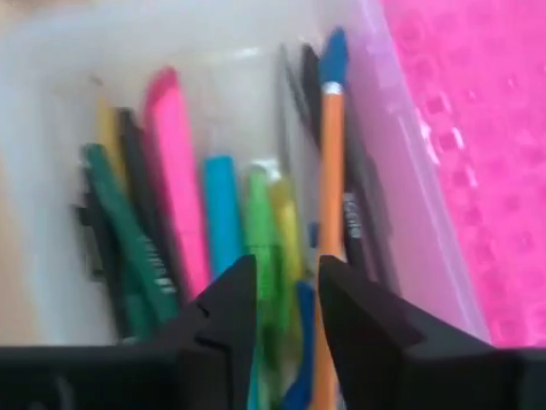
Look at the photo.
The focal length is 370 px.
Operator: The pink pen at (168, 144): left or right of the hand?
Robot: left
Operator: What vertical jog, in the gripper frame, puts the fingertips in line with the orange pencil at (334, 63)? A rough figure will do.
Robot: 6 cm up
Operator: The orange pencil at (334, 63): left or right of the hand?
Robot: right
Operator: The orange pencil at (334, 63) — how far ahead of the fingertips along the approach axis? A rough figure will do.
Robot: 6 cm
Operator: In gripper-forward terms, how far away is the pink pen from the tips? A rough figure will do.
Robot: 4 cm
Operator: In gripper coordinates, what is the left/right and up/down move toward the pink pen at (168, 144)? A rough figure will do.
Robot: 4 cm left; 3 cm up
